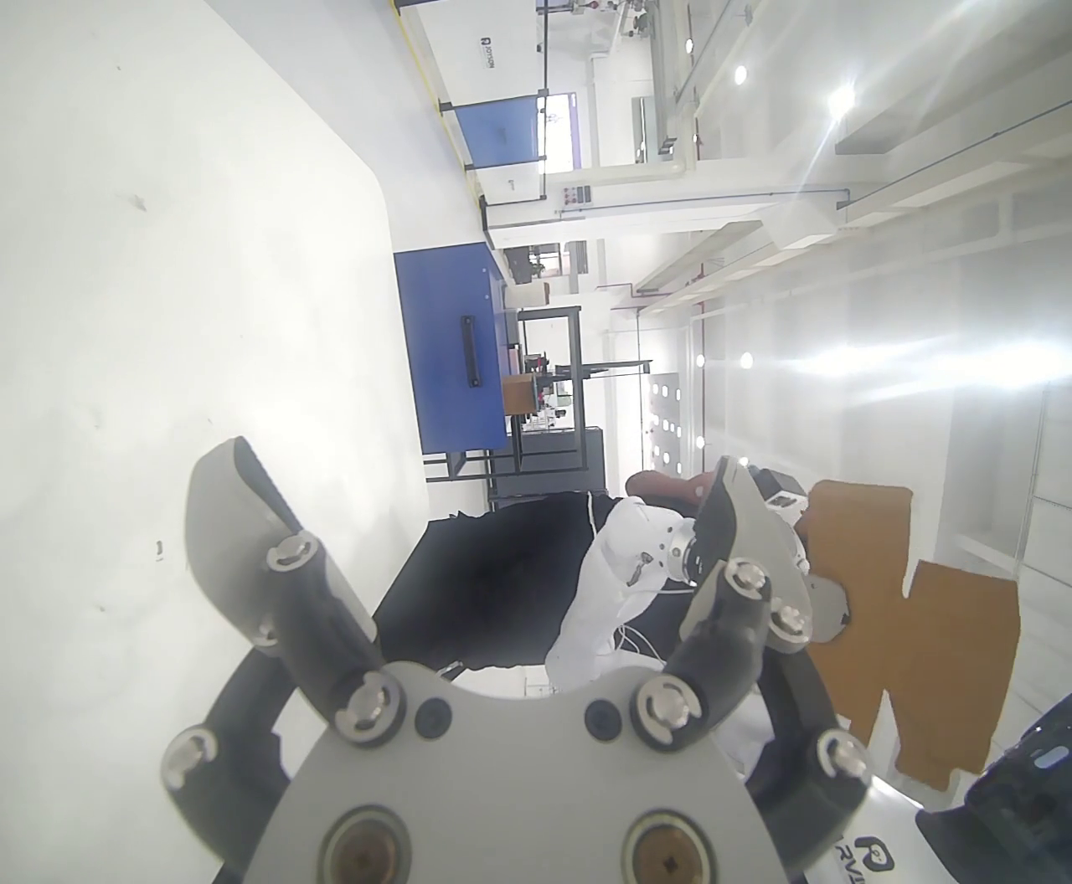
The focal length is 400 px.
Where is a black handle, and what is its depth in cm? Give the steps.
Location: (466, 321)
Opposite edges: (467, 314), (474, 387)
Apparent size = √((474 - 467)² + (387 - 314)²) = 73 px
Physical size ≈ 13.8 cm
Depth = focal length × physical size / apparent size = 400 × 13.8 / 73 = 75.6 cm
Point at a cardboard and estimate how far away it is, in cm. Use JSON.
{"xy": [940, 649], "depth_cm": 28.3}
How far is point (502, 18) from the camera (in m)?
3.020
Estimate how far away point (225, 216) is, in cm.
29.8
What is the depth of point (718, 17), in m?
4.228
